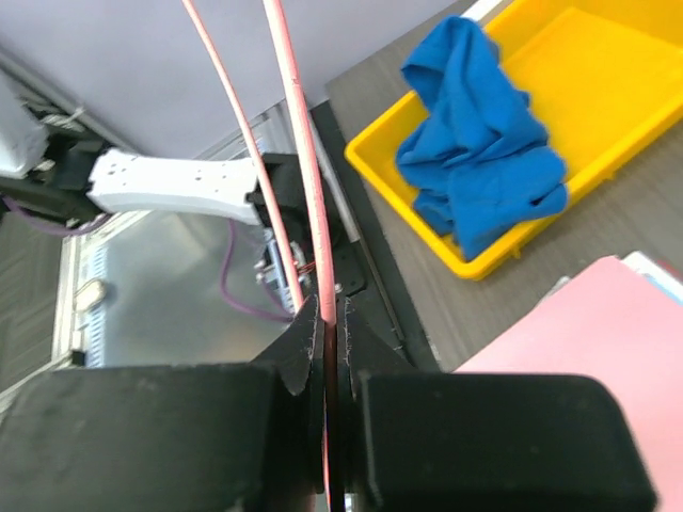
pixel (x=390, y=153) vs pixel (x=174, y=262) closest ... pixel (x=390, y=153)
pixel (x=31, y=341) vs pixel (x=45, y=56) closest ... pixel (x=45, y=56)
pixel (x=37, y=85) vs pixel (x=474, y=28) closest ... pixel (x=474, y=28)
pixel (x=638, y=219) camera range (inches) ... 16.1
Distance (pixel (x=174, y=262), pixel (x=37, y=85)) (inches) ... 12.5
